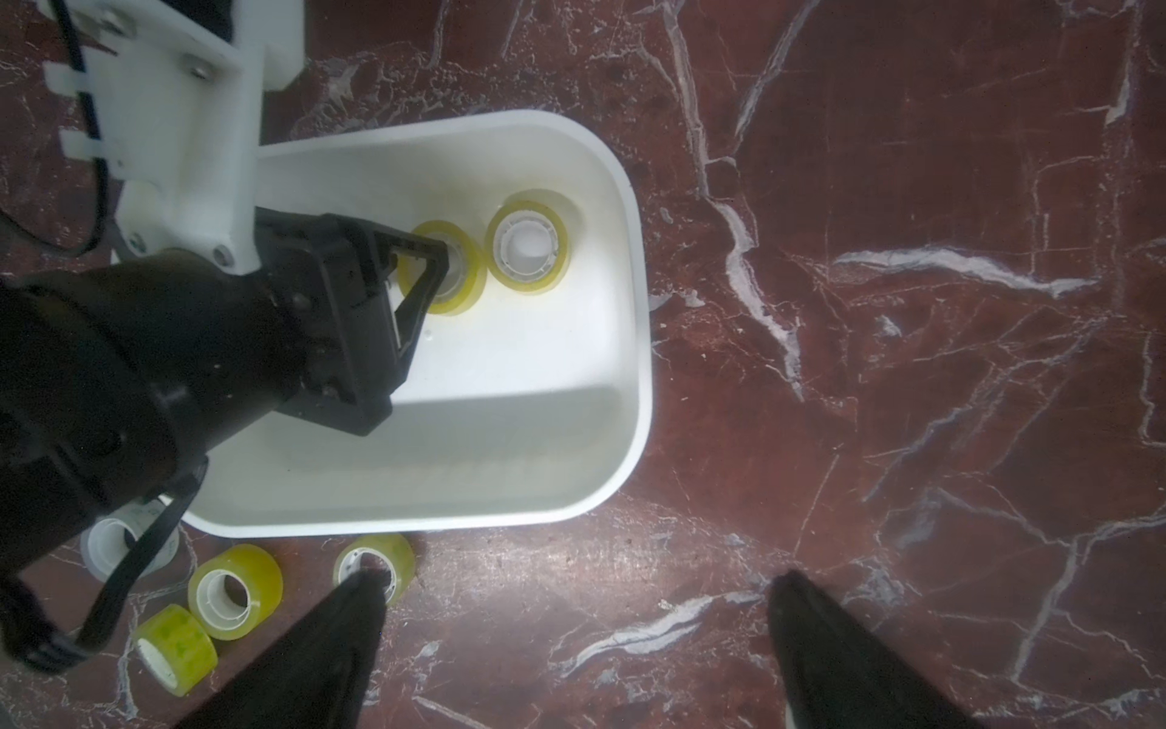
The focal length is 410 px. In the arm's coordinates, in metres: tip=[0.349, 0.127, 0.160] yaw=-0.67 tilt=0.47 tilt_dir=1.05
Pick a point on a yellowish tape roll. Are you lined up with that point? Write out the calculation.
Yellowish tape roll: at (228, 618)
Spot straight below the gripper: (590, 479)
Gap right in the image ~ -0.226 m
Gap up in the image ~ -0.103 m
Image right, in the arm's axes = (cos(yaw), sin(yaw)) = (cos(-0.67), sin(-0.67)) = (0.784, -0.621)
Image up, in the arm's axes = (-sin(yaw), cos(yaw)) = (0.621, 0.784)
Move = gap right * image right + gap up * image up = -0.226 * (0.784, -0.621) + (-0.103) * (0.621, 0.784) = (-0.241, 0.060) m
New position = tip + move = (0.349, 0.127) + (-0.241, 0.060) = (0.108, 0.187) m
Distance to move = sqrt((-0.241)**2 + 0.060**2) = 0.248 m
Lined up (within 0.02 m)? 0.248 >= 0.02, so no
